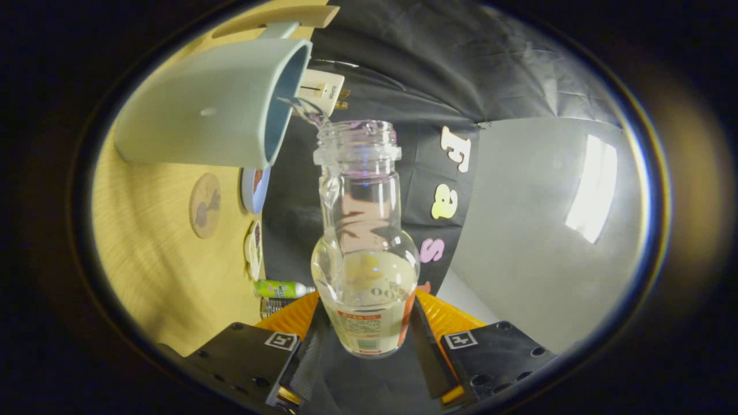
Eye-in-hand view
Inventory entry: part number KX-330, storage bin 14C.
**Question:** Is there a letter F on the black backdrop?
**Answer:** Yes, there is.

**Question:** Depth-wise, which is further back, the surface at (344, 219) or the surface at (484, 247)?
**Answer:** The surface at (484, 247).

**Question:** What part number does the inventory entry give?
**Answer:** KX-330

**Question:** Quick one: depth of the bottle at pixel (363, 242)? No need to be exact.
**Answer:** Around 88 mm.

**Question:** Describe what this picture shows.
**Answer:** A fisheye view shows a gripper with orange parts holding a clear, open bottle near a pale blue-green mug, with a light wood surface and a black backdrop with colorful letters around them.

